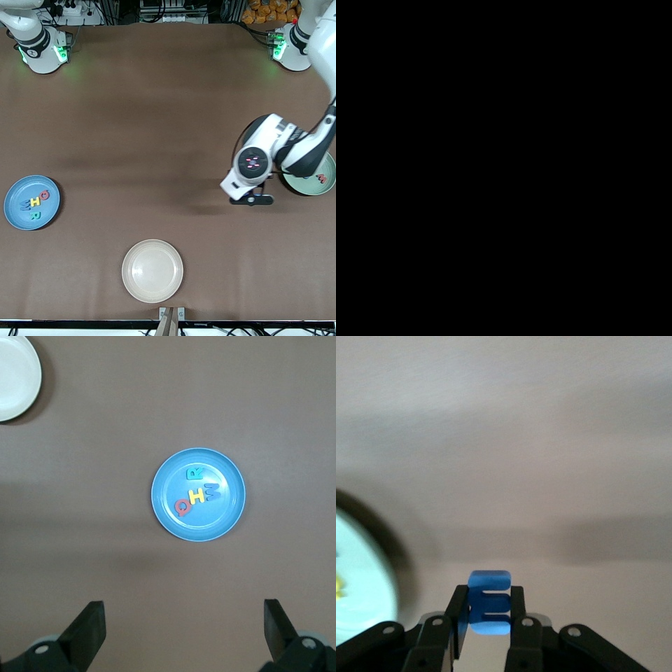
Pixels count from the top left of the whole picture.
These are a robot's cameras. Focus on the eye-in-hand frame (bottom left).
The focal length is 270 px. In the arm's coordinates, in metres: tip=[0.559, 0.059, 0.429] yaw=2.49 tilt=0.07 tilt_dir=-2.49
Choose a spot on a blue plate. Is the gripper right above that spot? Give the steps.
Blue plate: pixel (167, 514)
Where the gripper would land: (192, 522)
Offset right in the picture ~ -0.055 m
Offset up in the picture ~ 0.018 m
Picture right, in the arm's axes = (cos(yaw), sin(yaw)) = (cos(2.49), sin(2.49)) = (-0.795, 0.606)
Picture up, in the arm's axes = (-sin(yaw), cos(yaw)) = (-0.606, -0.795)
Move = offset right * picture right + offset up * picture up = -0.055 * (-0.795, 0.606) + 0.018 * (-0.606, -0.795) = (0.033, -0.048) m
Goal = tip + move = (0.559, 0.059) + (0.033, -0.048) = (0.592, 0.011) m
Length of the move = sqrt(0.033**2 + (-0.048)**2) = 0.058 m
Lined up (within 0.02 m)? 0.058 >= 0.02, so no
